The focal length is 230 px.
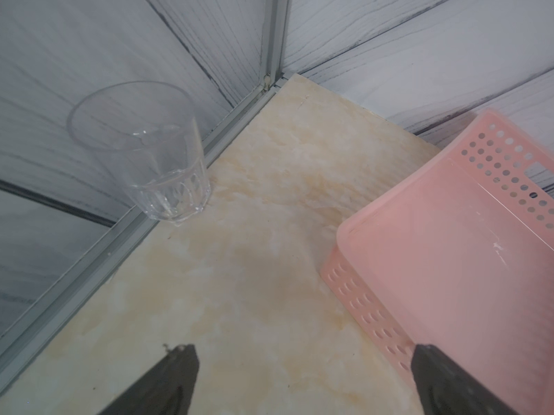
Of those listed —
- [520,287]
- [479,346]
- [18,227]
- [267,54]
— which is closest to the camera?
[18,227]

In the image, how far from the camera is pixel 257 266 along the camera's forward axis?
8.94 inches

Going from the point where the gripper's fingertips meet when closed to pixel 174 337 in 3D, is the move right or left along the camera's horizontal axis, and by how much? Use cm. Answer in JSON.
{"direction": "left", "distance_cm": 8.8}

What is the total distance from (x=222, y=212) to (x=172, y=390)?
0.181 metres

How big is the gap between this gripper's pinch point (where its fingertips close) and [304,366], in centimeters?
12.2

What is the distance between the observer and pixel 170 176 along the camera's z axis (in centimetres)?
19.8

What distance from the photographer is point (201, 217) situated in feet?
0.796

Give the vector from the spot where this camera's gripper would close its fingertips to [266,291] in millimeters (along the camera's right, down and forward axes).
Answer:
(-16, 21, 123)

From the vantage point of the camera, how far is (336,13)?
1.096 ft

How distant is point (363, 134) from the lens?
0.356 m

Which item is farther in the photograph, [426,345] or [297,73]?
[297,73]

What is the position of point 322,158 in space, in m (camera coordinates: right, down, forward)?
(0.063, -0.062, 0.315)

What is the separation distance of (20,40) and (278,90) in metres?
0.296

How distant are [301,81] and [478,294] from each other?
14.96 inches

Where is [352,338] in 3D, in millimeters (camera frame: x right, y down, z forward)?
(69, 112, 205)

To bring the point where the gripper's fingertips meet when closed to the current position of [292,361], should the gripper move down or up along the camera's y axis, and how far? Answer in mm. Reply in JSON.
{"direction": "down", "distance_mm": 68}

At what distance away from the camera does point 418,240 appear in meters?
0.268

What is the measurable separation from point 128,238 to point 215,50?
223mm

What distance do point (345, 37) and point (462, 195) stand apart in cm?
28.1

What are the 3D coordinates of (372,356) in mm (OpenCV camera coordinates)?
(86, 125, 201)

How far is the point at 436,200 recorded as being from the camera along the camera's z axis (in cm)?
30.7

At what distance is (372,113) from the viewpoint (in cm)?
39.1

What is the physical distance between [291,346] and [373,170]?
236 millimetres

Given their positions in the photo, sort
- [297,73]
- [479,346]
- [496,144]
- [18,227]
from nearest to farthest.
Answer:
[18,227] < [479,346] < [496,144] < [297,73]

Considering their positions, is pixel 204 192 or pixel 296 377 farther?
pixel 204 192

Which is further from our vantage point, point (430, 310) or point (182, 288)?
point (430, 310)

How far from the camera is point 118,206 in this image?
250 mm
